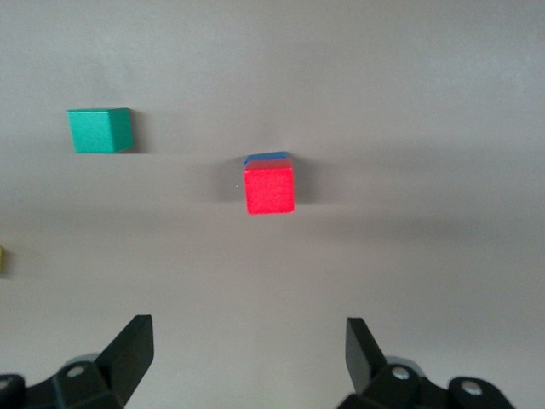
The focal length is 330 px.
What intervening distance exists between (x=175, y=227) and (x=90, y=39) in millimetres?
251

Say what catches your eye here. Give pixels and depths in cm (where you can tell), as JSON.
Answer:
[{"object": "blue cube", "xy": [265, 158]}, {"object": "red block", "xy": [268, 189], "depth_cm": 34.0}]

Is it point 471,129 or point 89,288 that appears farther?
point 89,288

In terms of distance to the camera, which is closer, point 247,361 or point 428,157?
point 428,157

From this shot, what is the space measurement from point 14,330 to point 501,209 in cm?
74.4

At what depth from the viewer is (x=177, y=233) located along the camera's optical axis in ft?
1.50

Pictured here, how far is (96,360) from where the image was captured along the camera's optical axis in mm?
113

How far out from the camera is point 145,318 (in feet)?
0.47

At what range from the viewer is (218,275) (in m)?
0.47

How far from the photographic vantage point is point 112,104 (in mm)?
406

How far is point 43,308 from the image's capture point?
505 mm

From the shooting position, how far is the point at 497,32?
0.37 m

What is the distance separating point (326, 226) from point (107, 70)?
0.34 meters

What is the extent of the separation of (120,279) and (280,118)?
328 millimetres

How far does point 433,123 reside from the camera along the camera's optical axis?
39.9 cm

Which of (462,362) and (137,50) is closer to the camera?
(137,50)

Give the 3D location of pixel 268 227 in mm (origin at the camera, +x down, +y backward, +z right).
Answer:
(30, -449, -8)

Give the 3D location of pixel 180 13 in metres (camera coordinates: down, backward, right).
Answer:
(-0.220, -0.374, -0.107)
